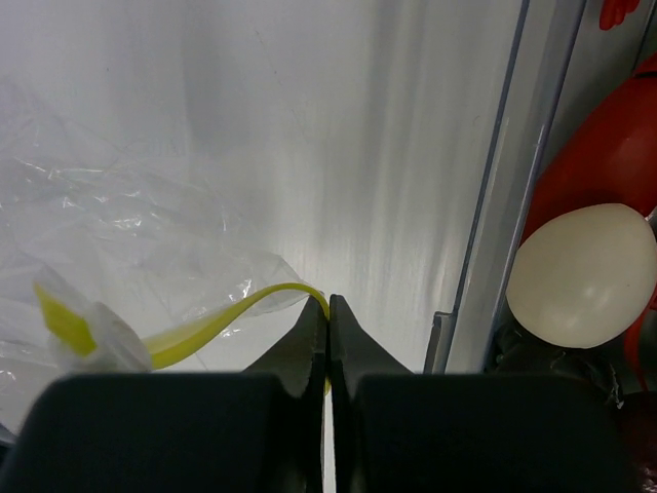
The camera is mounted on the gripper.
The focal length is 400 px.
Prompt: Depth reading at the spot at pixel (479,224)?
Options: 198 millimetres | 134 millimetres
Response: 198 millimetres

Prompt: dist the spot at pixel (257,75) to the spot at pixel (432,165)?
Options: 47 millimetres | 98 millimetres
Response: 98 millimetres

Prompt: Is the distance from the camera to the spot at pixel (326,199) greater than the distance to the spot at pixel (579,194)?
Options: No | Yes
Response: Yes

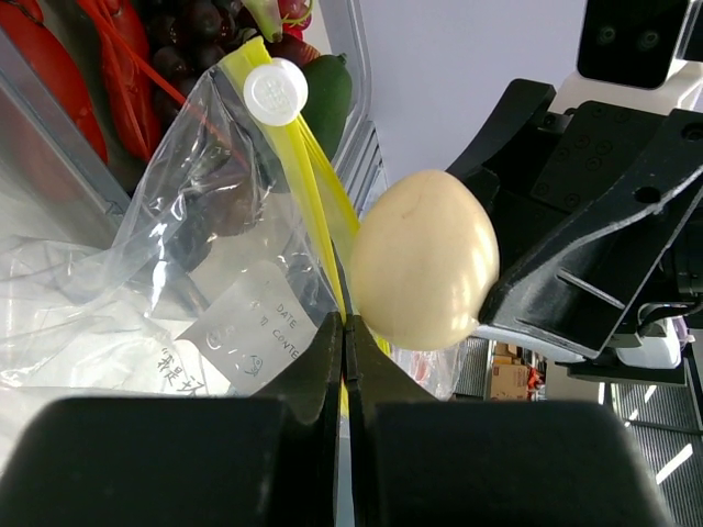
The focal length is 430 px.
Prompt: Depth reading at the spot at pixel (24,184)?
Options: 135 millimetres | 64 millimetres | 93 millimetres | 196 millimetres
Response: 196 millimetres

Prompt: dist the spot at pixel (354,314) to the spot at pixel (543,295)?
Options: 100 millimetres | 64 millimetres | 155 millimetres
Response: 64 millimetres

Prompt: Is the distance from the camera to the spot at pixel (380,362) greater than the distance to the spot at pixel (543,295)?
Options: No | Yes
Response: No

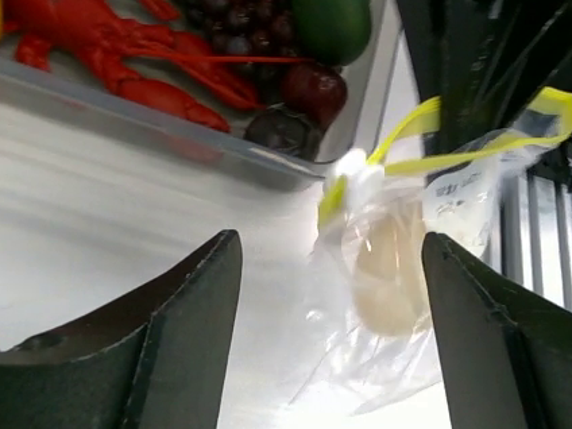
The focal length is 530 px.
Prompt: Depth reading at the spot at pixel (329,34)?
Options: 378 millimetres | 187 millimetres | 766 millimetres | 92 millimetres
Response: 378 millimetres

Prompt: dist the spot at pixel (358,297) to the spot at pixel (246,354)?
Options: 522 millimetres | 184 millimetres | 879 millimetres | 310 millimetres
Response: 184 millimetres

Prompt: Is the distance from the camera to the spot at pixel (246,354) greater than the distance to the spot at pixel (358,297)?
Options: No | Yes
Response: Yes

